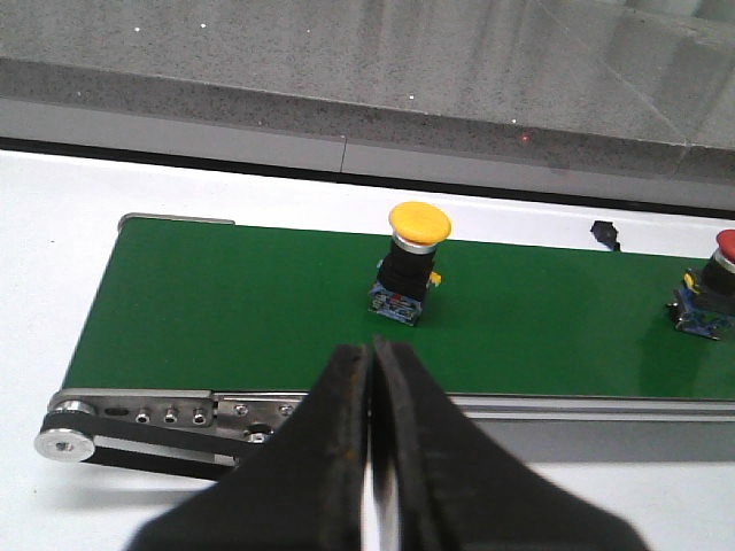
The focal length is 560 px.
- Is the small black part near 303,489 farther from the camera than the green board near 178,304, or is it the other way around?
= green board
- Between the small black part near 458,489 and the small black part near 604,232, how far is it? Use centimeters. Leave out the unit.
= 60.4
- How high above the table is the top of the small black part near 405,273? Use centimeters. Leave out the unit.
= 12.2
